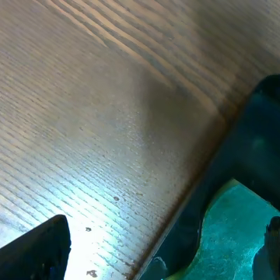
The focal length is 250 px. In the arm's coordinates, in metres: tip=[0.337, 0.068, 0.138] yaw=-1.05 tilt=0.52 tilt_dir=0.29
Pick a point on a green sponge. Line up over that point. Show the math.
Green sponge: at (233, 226)
Where the gripper would land: (147, 182)
Gap right in the picture ≈ 0.075 m
Gap up in the picture ≈ -0.036 m
Picture right, in the arm's axes = (cos(yaw), sin(yaw)) = (cos(-1.05), sin(-1.05)) = (0.498, -0.867)
Picture up, in the arm's axes = (-sin(yaw), cos(yaw)) = (0.867, 0.498)
Move = gap right × picture right + gap up × picture up = 0.075 × (0.498, -0.867) + (-0.036) × (0.867, 0.498) = (0.006, -0.083) m
Goal = tip + move = (0.337, 0.068) + (0.006, -0.083) = (0.343, -0.015) m
Distance to move = √(0.006² + (-0.083)²) = 0.083 m
Lined up already (within 0.02 m)? 0.083 ≥ 0.02, so no
